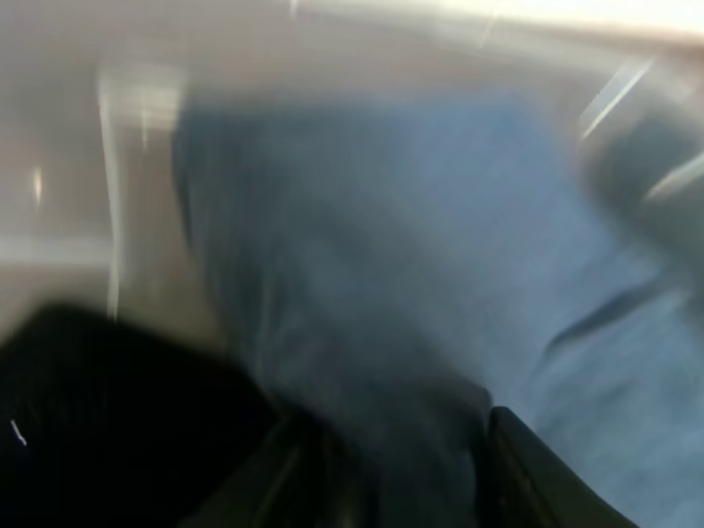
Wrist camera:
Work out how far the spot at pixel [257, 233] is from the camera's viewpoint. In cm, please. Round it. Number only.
19
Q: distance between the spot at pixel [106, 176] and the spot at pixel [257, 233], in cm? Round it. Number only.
8
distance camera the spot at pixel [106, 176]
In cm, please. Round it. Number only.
22
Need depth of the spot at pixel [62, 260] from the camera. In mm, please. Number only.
193
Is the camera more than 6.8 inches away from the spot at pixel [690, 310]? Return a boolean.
true
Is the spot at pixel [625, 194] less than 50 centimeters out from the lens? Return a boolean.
true
